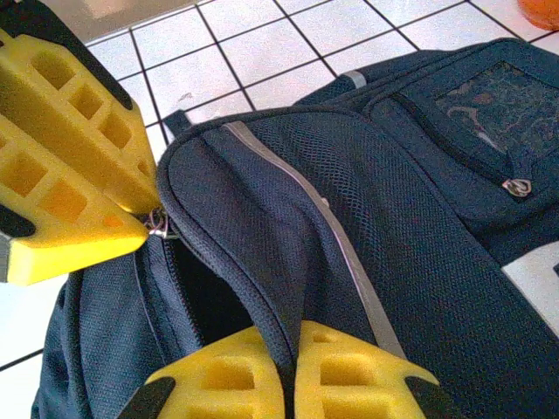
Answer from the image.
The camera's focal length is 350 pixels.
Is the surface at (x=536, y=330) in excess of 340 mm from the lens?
no

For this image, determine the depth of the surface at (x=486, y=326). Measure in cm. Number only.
14.6

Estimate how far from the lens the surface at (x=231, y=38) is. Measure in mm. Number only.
445

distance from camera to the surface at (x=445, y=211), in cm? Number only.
17.1

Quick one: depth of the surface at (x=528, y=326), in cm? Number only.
15.0

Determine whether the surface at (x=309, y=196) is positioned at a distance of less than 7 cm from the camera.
no

